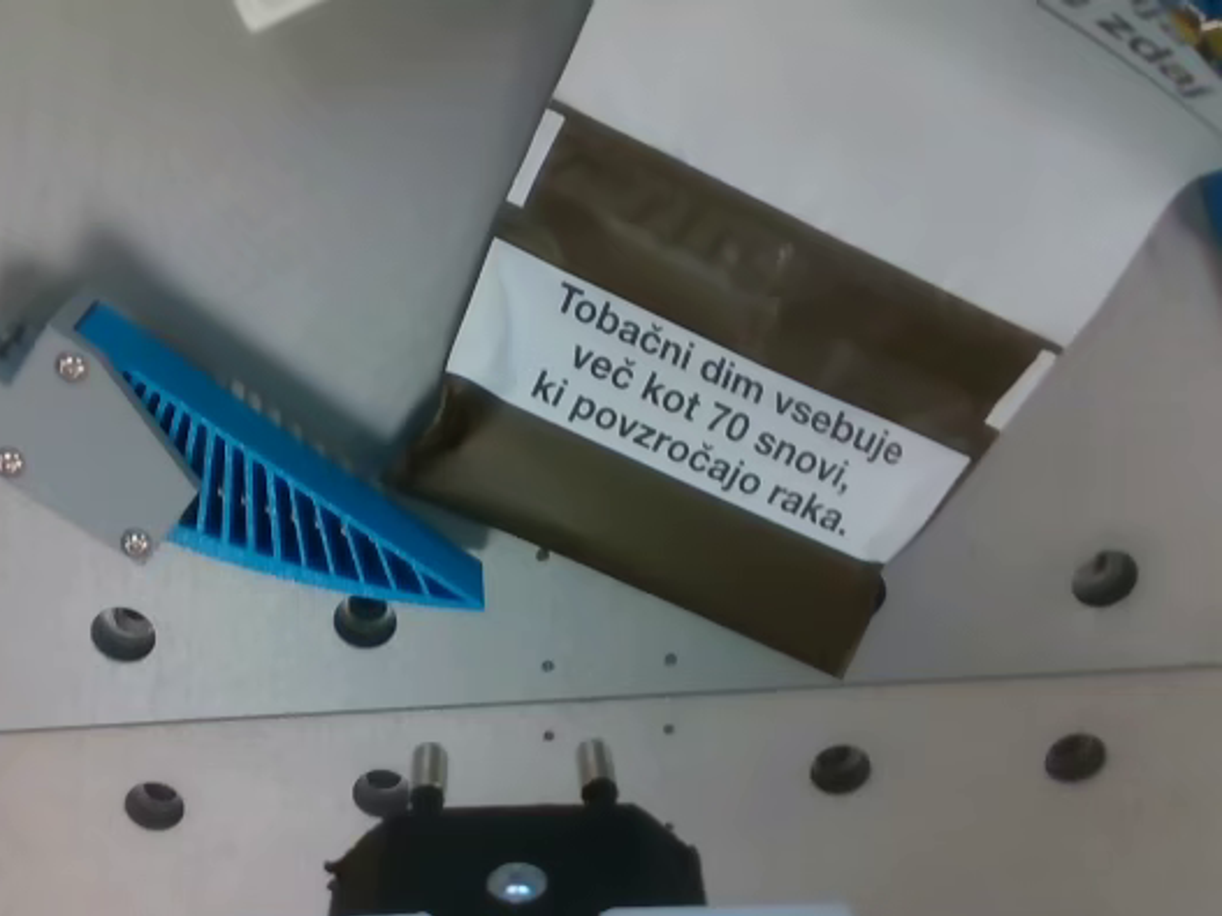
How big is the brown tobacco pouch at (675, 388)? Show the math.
Actual size ≈ 14.0 cm
Opposite edges: (474, 294), (933, 510)
Size in pixels = √((933 - 474)² + (510 - 294)²) = 507 px
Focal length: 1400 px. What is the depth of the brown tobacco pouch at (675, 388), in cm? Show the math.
Depth = focal length · actual size / size in pixels = 1400 · 14.0 / 507 = 38.7 cm
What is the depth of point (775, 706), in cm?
42.6
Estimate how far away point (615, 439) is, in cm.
37.0
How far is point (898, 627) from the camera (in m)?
0.414
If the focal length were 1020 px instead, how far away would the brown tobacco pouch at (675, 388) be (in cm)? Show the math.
Depth = focal length · actual size / size in pixels = 1020 · 14.0 / 507 = 28.2 cm
